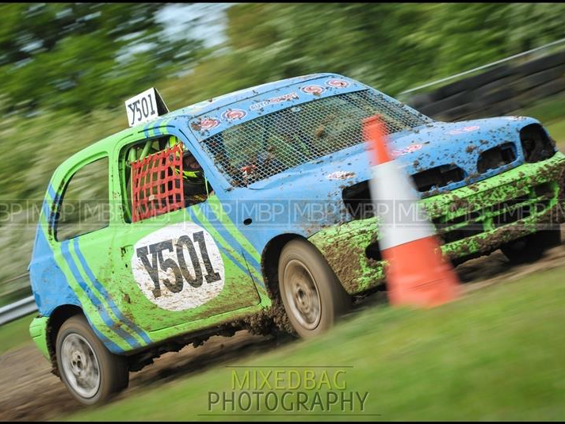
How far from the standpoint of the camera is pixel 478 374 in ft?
23.8

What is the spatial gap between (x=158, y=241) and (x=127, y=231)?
0.59m

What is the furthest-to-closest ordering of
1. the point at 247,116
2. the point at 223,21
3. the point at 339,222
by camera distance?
the point at 223,21, the point at 247,116, the point at 339,222

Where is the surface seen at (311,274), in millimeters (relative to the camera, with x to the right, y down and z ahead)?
(164, 350, 10953)

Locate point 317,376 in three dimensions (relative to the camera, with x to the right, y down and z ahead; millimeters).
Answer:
(157, 742, 8820)

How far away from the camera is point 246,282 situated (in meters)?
11.9

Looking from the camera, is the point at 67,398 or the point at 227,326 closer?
the point at 227,326

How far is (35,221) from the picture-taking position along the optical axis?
1140 inches

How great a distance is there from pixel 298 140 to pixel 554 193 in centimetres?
199

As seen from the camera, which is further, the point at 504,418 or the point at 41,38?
the point at 41,38

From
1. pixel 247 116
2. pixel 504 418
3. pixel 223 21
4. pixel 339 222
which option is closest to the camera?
pixel 504 418

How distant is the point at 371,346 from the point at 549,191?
8.31 ft

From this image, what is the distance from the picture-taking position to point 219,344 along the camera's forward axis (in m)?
15.7

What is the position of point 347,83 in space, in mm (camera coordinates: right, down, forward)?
(473, -935, 14280)

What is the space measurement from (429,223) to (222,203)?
1.67 metres

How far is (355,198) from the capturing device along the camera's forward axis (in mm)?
10936

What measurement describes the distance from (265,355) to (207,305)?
543 mm

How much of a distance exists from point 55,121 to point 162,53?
2.91 m

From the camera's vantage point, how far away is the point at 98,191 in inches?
1008

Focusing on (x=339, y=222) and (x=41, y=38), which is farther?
(x=41, y=38)

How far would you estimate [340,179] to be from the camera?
36.0 feet

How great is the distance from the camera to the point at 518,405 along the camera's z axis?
6.56 m

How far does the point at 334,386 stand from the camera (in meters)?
8.27
